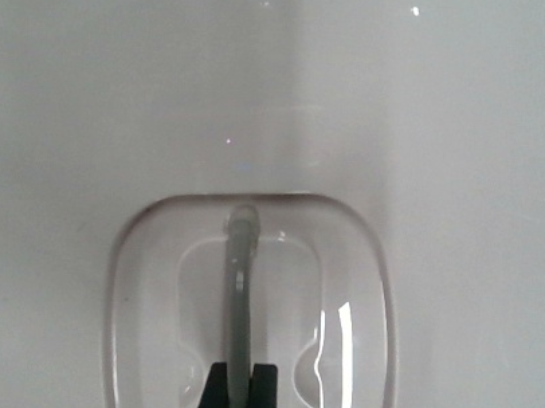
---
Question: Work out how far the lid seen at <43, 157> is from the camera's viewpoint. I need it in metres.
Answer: 0.165m

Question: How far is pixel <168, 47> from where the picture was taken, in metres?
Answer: 0.159m

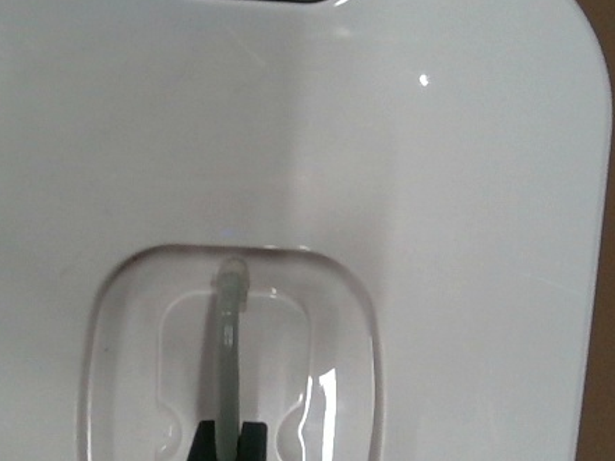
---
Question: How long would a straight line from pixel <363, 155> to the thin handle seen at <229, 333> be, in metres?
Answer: 0.068m

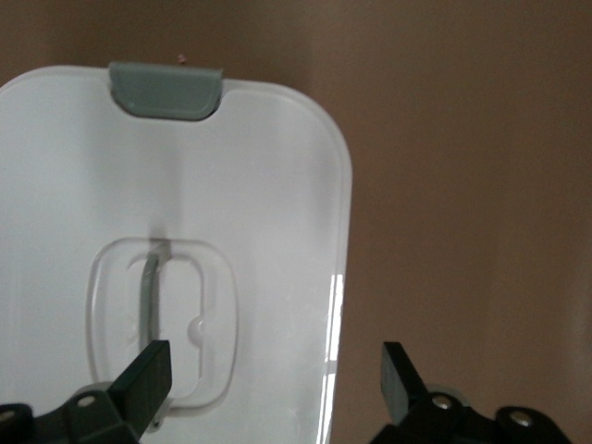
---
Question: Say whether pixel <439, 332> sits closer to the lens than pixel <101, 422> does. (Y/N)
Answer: N

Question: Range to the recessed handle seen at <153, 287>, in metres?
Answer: 0.229m

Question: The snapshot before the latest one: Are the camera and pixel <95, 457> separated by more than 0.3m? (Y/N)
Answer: N

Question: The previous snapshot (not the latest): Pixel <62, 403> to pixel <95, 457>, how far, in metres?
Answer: 0.021m

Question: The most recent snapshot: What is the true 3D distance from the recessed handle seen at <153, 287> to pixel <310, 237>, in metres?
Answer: 0.106m

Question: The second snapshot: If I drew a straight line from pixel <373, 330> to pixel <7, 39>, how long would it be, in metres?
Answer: 0.142m

